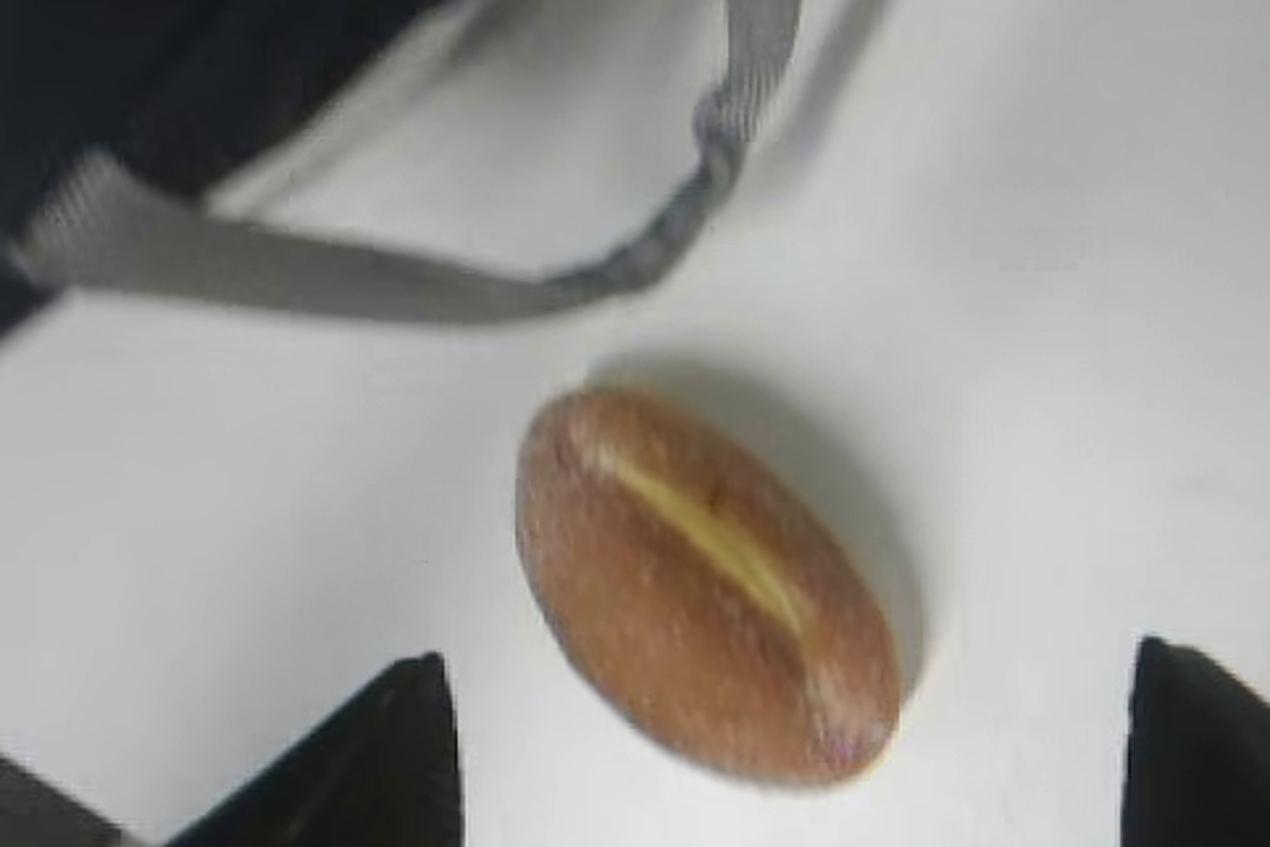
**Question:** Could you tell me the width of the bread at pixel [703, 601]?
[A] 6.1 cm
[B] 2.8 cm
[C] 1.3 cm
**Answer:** A

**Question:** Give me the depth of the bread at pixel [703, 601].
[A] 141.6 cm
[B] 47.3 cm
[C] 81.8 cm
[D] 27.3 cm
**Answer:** D

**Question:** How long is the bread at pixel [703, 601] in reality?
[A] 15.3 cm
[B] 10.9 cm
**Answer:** B

